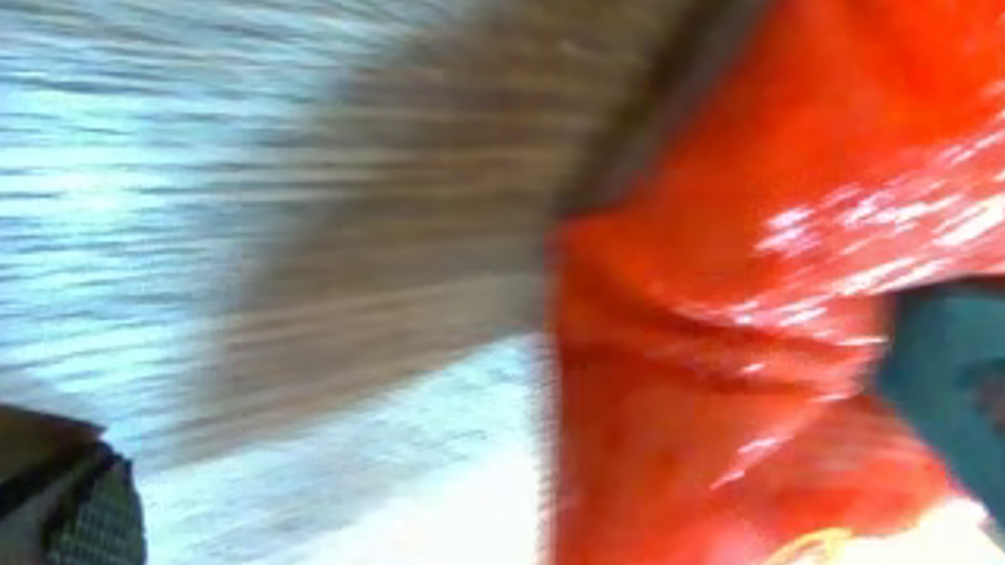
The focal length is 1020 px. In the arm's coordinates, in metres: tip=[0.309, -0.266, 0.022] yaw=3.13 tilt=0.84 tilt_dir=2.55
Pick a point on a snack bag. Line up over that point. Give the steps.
Snack bag: at (1003, 95)
Going straight down, the gripper lands at: (413, 252)
Gap right in the image ≈ 0.051 m
Gap up in the image ≈ 0.018 m
Image right, in the arm's axes = (cos(yaw), sin(yaw)) = (cos(3.13), sin(3.13)) = (-1.000, 0.012)
Image up, in the arm's axes = (-sin(yaw), cos(yaw)) = (-0.012, -1.000)
Move = gap right × image right + gap up × image up = 0.051 × (-1.000, 0.012) + 0.018 × (-0.012, -1.000) = (-0.051, -0.017) m
Goal = tip + move = (0.309, -0.266) + (-0.051, -0.017) = (0.258, -0.283) m
Length of the move = √((-0.051)² + (-0.017)²) = 0.054 m
Lined up already (within 0.02 m)? 0.054 ≥ 0.02, so no
